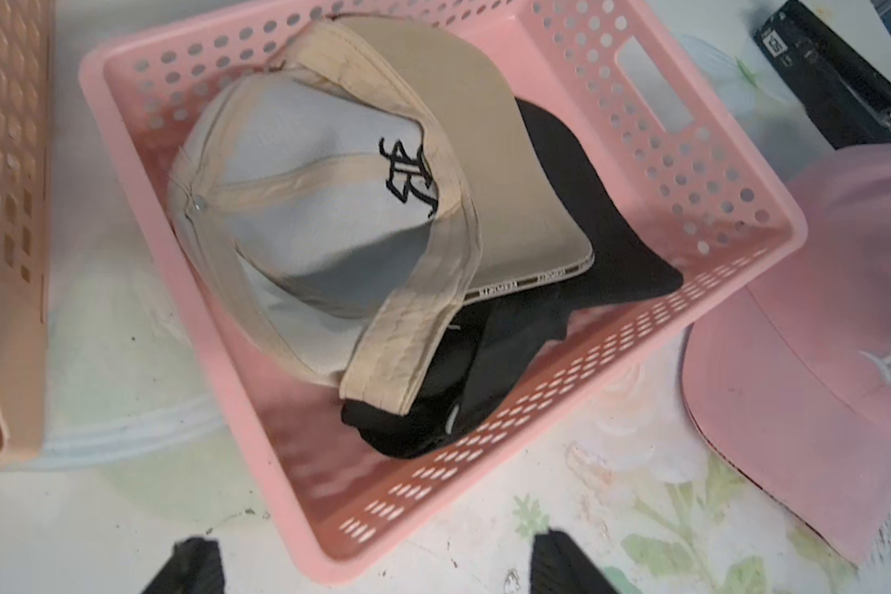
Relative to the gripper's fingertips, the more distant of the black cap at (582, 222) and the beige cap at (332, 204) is the black cap.
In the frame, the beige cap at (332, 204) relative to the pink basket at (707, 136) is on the left.
